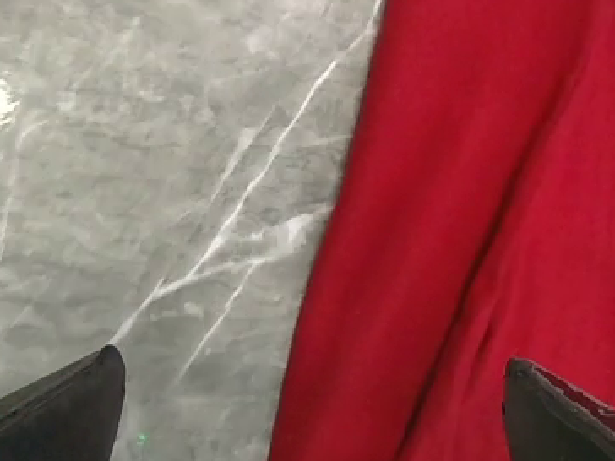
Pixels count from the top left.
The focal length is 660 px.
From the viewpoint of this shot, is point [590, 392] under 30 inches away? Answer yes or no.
yes
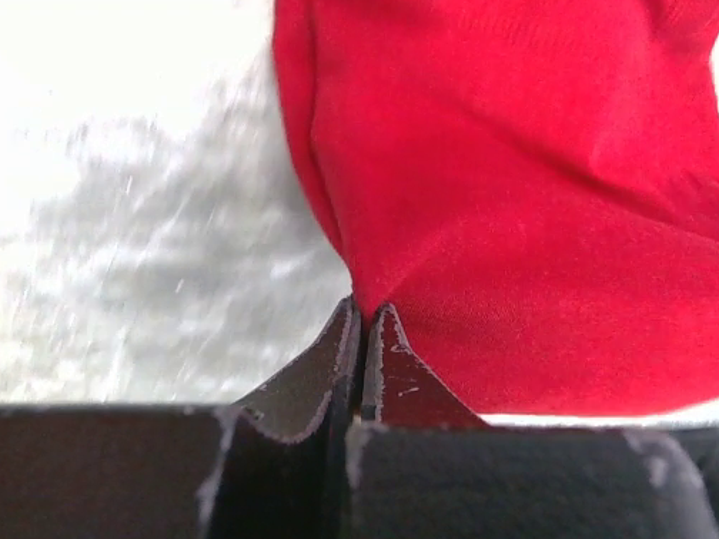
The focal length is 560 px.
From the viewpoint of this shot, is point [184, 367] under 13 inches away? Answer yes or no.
yes
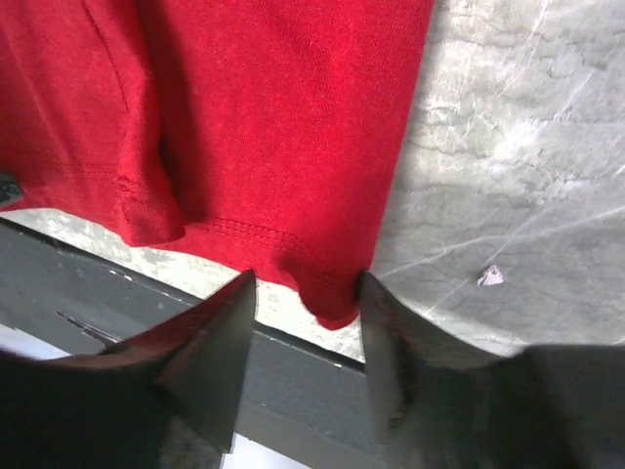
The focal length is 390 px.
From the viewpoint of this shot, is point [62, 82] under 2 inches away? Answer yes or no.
no
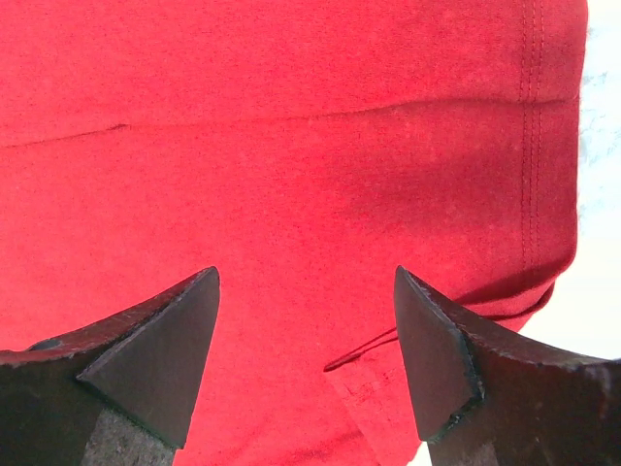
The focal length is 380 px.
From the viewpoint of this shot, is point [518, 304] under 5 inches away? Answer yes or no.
no
